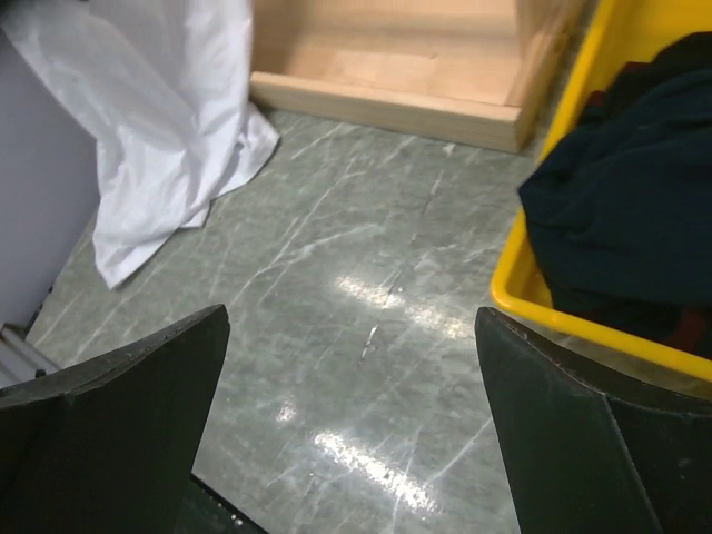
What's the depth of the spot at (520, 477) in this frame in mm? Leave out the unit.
108
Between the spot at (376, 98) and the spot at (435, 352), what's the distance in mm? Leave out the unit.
263
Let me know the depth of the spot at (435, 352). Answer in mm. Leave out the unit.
395
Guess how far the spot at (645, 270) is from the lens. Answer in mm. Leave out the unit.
278
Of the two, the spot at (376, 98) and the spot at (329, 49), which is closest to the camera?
spot at (376, 98)
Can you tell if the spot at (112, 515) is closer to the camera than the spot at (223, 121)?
Yes.
